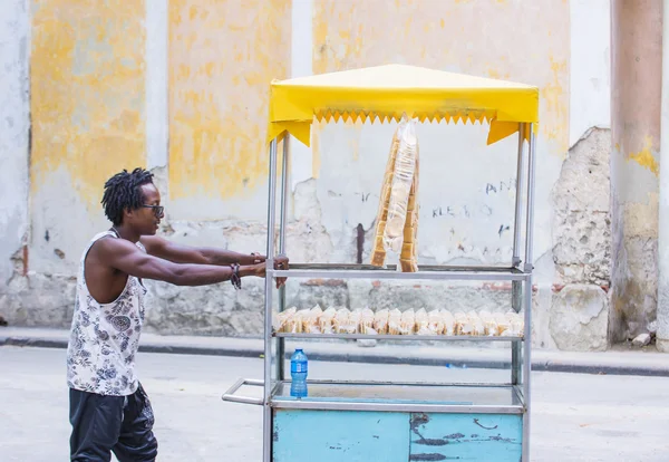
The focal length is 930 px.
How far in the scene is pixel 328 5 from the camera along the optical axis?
10.5 m

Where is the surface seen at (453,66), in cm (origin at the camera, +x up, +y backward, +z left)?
(183, -1032, -132)

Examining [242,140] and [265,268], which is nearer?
[265,268]

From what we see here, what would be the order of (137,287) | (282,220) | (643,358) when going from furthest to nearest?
(643,358) > (282,220) > (137,287)

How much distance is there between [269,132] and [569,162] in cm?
638

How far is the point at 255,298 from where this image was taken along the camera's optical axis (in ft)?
34.6

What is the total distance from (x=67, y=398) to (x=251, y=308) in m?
3.36

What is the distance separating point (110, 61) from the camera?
1100 cm

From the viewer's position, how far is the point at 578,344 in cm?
995

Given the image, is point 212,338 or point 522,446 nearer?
point 522,446

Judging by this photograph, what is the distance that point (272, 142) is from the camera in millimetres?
4469

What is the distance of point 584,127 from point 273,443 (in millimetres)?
6704

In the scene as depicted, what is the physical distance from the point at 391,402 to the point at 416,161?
118cm

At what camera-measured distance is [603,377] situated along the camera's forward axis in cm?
902

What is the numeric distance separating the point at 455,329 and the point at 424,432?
551 mm

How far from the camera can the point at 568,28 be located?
10.1m

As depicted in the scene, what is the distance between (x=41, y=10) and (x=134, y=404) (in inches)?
325

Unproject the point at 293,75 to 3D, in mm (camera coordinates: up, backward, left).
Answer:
(1768, -10523, 463)

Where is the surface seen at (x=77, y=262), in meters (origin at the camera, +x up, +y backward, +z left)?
(-0.38, -11.20, 3.11)

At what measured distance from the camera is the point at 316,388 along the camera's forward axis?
503 cm

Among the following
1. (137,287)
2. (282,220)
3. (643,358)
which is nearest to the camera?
(137,287)

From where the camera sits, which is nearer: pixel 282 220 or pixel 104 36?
pixel 282 220

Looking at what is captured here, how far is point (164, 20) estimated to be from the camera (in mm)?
10883
